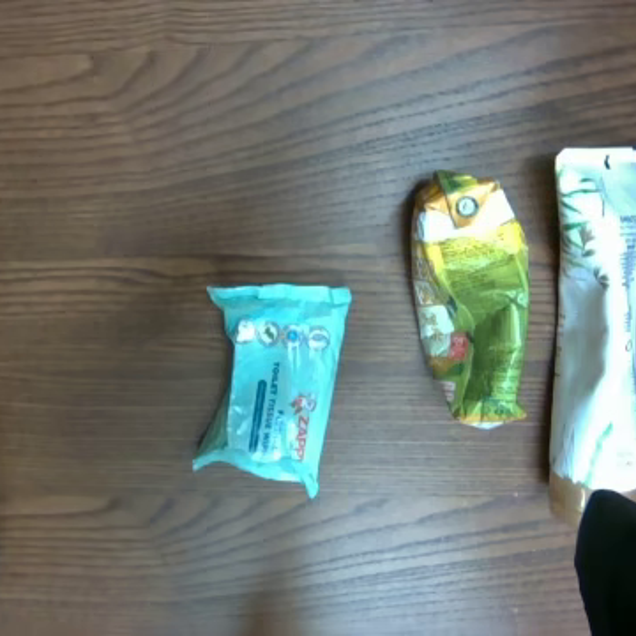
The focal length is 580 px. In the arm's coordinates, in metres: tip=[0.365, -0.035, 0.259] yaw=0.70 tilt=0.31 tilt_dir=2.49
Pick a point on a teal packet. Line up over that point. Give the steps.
Teal packet: pixel (285, 318)
Spot straight below the gripper: (293, 313)
Error right in the picture ≈ -0.005 m
Error up in the picture ≈ -0.003 m
Picture right, in the arm's axes = (cos(yaw), sin(yaw)) = (cos(0.70), sin(0.70)) = (0.765, 0.644)
Picture up, in the arm's axes = (-sin(yaw), cos(yaw)) = (-0.644, 0.765)
Move = error right * picture right + error up * picture up = -0.005 * (0.765, 0.644) + (-0.003) * (-0.644, 0.765) = (-0.002, -0.006) m
New position = tip + move = (0.365, -0.035) + (-0.002, -0.006) = (0.363, -0.041) m
Length of the move = sqrt((-0.002)^2 + (-0.006)^2) = 0.006 m
Already lined up (within 0.02 m)? 0.006 < 0.02, so yes
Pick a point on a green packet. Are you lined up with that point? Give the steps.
Green packet: pixel (469, 241)
Spot straight below the gripper: (293, 313)
Error right in the picture ≈ 0.089 m
Error up in the picture ≈ 0.044 m
Picture right, in the arm's axes = (cos(yaw), sin(yaw)) = (cos(0.70), sin(0.70)) = (0.765, 0.644)
Picture up, in the arm's axes = (-sin(yaw), cos(yaw)) = (-0.644, 0.765)
Move = error right * picture right + error up * picture up = 0.089 * (0.765, 0.644) + 0.044 * (-0.644, 0.765) = (0.040, 0.091) m
New position = tip + move = (0.365, -0.035) + (0.040, 0.091) = (0.405, 0.056) m
Length of the move = sqrt(0.040^2 + 0.091^2) = 0.099 m
Lined up (within 0.02 m)? 0.099 >= 0.02, so no
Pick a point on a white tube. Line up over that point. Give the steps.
White tube: pixel (599, 458)
Spot straight below the gripper: (293, 313)
Error right in the picture ≈ 0.168 m
Error up in the picture ≈ -0.072 m
Picture right, in the arm's axes = (cos(yaw), sin(yaw)) = (cos(0.70), sin(0.70)) = (0.765, 0.644)
Picture up, in the arm's axes = (-sin(yaw), cos(yaw)) = (-0.644, 0.765)
Move = error right * picture right + error up * picture up = 0.168 * (0.765, 0.644) + (-0.072) * (-0.644, 0.765) = (0.175, 0.053) m
New position = tip + move = (0.365, -0.035) + (0.175, 0.053) = (0.540, 0.018) m
Length of the move = sqrt(0.175^2 + 0.053^2) = 0.183 m
Already lined up (within 0.02 m)? 0.183 >= 0.02, so no
